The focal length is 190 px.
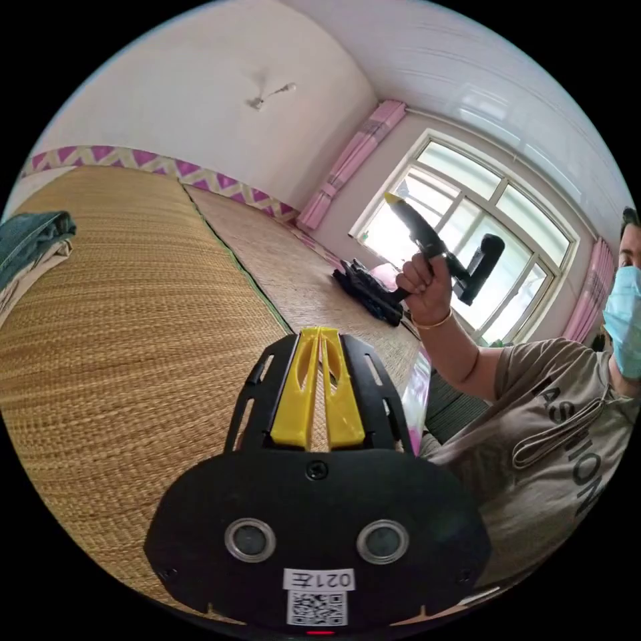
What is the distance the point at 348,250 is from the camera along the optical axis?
2.24m

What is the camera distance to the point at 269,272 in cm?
67.1

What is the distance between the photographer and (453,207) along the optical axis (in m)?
1.60

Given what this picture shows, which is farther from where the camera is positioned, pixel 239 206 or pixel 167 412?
pixel 239 206

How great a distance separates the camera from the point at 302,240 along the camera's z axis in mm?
1761

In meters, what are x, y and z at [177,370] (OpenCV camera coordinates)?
(-0.204, 0.063, 0.216)

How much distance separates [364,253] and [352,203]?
0.70m

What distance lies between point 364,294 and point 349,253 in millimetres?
1396

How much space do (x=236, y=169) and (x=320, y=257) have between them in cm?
139.5

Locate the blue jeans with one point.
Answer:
(30, 241)

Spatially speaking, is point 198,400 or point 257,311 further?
point 257,311

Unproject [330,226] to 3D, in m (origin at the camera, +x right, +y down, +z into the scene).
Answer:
(0.104, -1.313, 2.299)

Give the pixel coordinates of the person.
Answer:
(548, 428)

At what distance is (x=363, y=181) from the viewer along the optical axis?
6.485 feet

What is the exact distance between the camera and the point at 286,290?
0.64 m

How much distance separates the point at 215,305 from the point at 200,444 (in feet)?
0.92

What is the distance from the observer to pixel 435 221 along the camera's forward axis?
5.814ft

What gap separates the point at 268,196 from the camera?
197.0 cm

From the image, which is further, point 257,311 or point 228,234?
point 228,234
